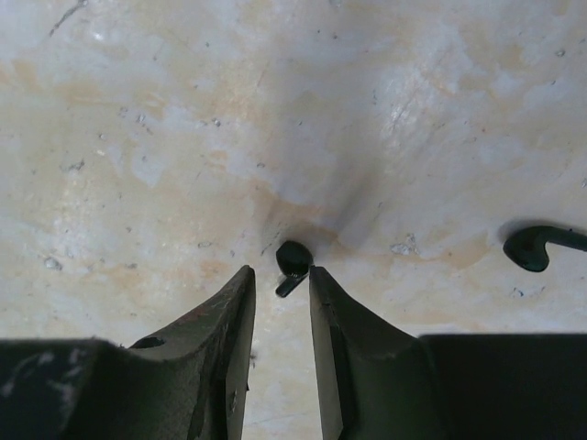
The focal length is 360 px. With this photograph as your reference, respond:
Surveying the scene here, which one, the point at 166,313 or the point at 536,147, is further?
the point at 166,313

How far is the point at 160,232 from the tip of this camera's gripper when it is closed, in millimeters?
59

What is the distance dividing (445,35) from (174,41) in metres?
0.083

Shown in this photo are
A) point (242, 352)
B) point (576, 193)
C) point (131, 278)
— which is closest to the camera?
point (242, 352)

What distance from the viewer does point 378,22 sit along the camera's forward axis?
0.344 feet

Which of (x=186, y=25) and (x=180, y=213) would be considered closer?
(x=186, y=25)

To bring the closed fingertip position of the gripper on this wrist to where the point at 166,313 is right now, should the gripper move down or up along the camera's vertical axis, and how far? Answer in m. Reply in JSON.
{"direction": "down", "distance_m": 0.028}

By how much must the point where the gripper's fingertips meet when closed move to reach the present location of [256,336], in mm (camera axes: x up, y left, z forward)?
(-42, 16, 46)

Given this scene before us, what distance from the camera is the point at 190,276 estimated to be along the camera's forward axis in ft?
0.573

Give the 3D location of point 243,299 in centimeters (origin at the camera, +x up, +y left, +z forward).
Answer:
(-2.3, 1.5, 10.8)

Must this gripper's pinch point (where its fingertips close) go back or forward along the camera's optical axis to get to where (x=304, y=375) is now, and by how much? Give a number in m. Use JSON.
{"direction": "forward", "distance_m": 0.062}

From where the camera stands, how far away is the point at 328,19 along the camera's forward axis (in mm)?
106

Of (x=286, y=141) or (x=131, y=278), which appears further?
(x=131, y=278)

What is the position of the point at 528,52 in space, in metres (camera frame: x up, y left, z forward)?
(0.050, -0.070, 0.105)

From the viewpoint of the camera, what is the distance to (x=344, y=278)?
6.45 inches

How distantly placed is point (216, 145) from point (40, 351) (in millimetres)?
108

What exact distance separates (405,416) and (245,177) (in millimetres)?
110

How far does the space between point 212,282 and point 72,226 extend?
0.069 metres

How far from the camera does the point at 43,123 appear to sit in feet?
0.446

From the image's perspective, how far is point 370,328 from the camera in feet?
0.271

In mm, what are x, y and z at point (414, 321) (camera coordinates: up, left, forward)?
(-48, -59, 175)

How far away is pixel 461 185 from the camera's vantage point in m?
0.131

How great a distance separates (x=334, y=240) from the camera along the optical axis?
0.152 metres

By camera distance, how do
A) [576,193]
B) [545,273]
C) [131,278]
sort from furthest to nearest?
[131,278], [545,273], [576,193]

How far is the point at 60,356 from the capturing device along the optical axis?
1.30 inches

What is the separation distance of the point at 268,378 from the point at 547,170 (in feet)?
0.587

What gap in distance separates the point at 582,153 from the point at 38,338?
29.5 cm
